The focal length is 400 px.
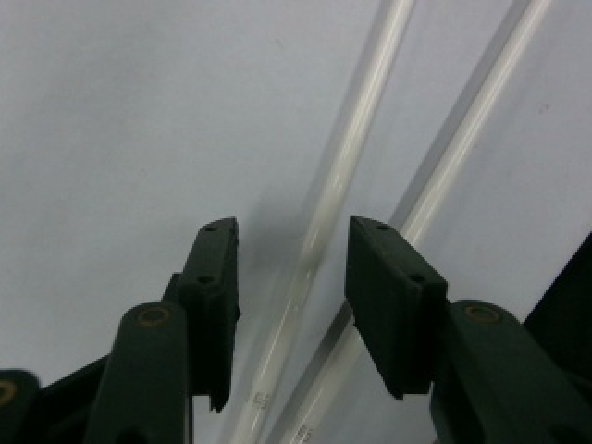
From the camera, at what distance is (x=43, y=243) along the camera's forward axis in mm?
117

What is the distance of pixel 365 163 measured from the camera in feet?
0.403

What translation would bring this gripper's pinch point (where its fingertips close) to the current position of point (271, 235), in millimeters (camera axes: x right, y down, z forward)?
(-7, -3, 10)

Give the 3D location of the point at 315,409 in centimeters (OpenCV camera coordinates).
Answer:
(0.6, 6.2, 13.3)

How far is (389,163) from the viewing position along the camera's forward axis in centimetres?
12.4

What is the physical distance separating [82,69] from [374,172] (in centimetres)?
9.1

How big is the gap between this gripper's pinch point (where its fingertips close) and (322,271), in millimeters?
17

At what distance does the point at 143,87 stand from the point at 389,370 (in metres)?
0.099

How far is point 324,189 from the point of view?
0.403 feet

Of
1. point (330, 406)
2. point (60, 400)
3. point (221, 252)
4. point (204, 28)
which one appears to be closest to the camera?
point (60, 400)

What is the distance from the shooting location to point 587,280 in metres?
0.134

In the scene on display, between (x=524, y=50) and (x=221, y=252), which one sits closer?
(x=221, y=252)

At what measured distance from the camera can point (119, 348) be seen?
58 mm

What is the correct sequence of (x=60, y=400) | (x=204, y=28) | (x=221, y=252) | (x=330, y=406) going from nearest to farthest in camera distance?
1. (x=60, y=400)
2. (x=221, y=252)
3. (x=204, y=28)
4. (x=330, y=406)

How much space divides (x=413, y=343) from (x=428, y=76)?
0.081 m

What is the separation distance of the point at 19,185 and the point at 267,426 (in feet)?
0.360

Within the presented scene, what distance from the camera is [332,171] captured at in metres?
0.122

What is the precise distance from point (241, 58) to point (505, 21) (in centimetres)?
7.7

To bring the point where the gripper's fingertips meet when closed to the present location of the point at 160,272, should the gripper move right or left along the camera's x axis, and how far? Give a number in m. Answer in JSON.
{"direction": "left", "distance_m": 0.042}

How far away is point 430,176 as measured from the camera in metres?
0.125

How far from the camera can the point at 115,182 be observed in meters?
0.117

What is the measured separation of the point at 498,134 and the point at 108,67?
11.7 cm

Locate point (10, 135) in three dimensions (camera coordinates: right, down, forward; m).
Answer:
(-0.085, -0.026, 0.112)

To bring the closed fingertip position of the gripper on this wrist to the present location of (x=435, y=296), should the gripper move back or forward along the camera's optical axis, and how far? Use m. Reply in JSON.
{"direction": "back", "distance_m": 0.040}

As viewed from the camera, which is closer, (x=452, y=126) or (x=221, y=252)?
(x=221, y=252)

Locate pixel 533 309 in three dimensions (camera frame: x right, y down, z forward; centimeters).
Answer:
(7.6, 2.8, 13.5)
